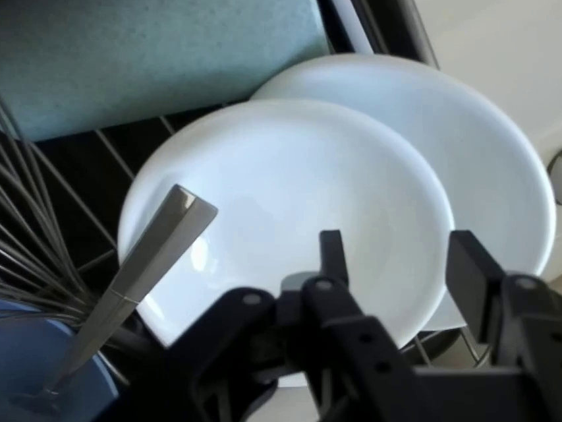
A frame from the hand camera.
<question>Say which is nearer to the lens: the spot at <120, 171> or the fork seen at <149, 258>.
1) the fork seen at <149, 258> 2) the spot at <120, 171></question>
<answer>1</answer>
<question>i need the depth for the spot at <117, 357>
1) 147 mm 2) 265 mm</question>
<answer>2</answer>
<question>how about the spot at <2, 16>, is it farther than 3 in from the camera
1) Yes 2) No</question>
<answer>1</answer>
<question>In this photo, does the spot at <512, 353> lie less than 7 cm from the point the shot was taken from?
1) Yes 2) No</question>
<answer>2</answer>
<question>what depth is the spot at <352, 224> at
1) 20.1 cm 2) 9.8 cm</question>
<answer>1</answer>
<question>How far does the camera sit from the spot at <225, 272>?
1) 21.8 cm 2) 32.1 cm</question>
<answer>1</answer>
